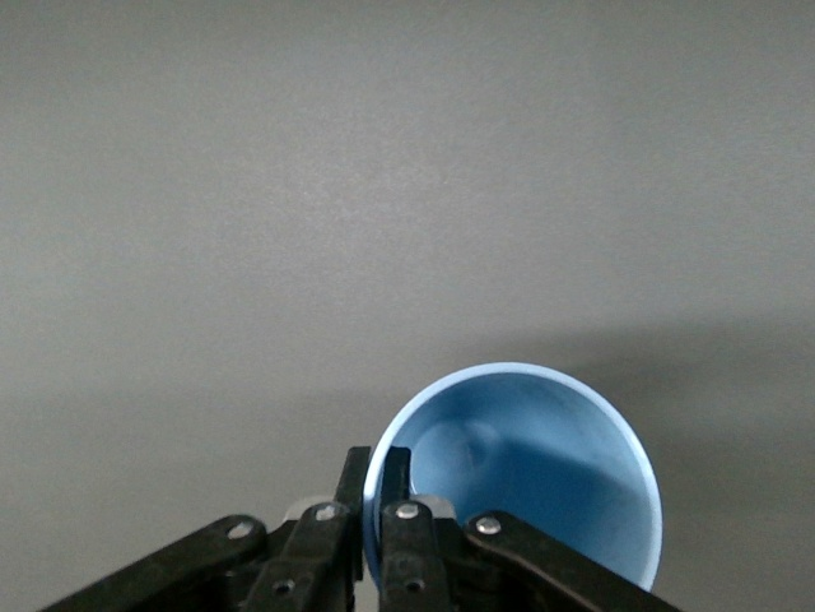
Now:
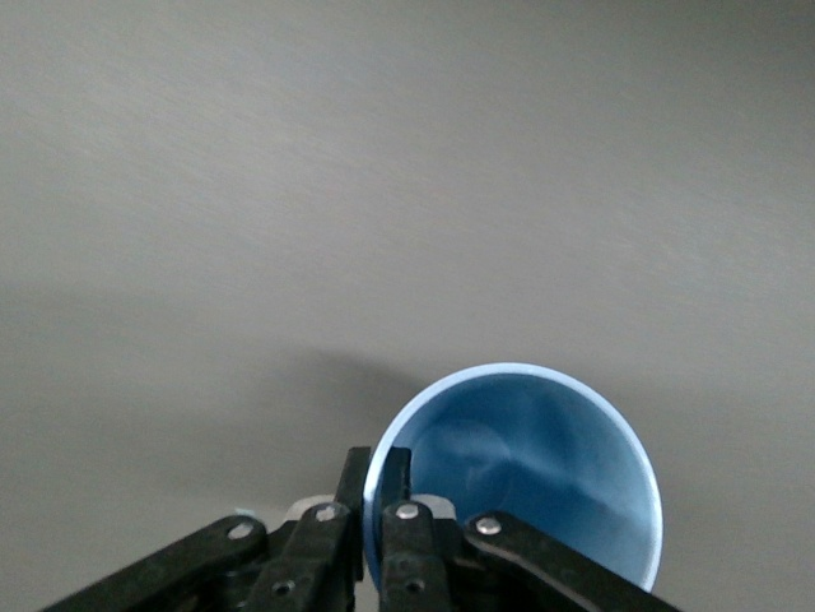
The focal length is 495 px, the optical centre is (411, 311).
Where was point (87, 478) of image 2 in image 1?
[760, 531]
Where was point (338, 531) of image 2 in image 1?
on the gripper
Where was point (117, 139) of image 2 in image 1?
[711, 191]
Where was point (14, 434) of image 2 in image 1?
[675, 501]
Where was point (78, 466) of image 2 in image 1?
[747, 519]
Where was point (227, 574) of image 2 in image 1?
on the gripper
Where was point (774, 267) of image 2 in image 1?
out of view
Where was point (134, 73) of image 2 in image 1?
[711, 123]
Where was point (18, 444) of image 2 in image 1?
[681, 511]
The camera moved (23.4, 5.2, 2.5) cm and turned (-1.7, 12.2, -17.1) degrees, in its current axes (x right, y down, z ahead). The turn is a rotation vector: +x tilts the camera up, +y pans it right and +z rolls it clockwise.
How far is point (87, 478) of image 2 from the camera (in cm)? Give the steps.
In image 1: (760, 531)
Lens distortion: small
Without the rotation = (760, 531) rotated by (1.7, -12.2, 17.1) degrees = (553, 561)
Shift in x = 553 − 87 = 466 px
Pixels from centre = 553 − 411 = 142 px
Depth = (focal length × move right − pixels from centre × move ahead) / shift = (495 × 23.4 − 142 × 2.5) / 466 = (11583 − 355) / 466 = 11228 / 466 = 24.1 cm
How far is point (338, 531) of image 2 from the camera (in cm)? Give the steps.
In image 1: it moves with the camera, so can't triangulate
Estimated depth ≈ 9.7 cm
